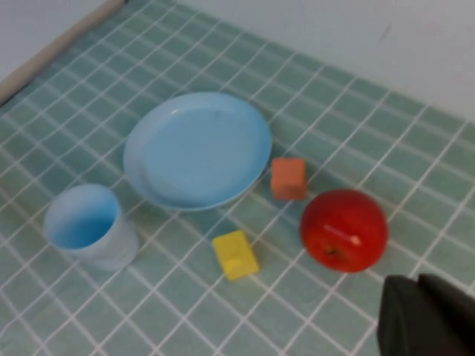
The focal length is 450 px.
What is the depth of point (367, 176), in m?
0.511
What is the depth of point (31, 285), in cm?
50.2
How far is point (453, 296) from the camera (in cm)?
9.9
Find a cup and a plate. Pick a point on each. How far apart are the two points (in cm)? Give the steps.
Cup: pixel (90, 227), depth ≈ 48.8 cm
Plate: pixel (197, 147), depth ≈ 56.7 cm
Gap across the image ≈ 14.3 cm
Depth gap = 56.7 − 48.8 = 7.9 cm
Distance = √(gap across the image² + depth gap²) = √(14.3² + 7.9²) = 16.3 cm
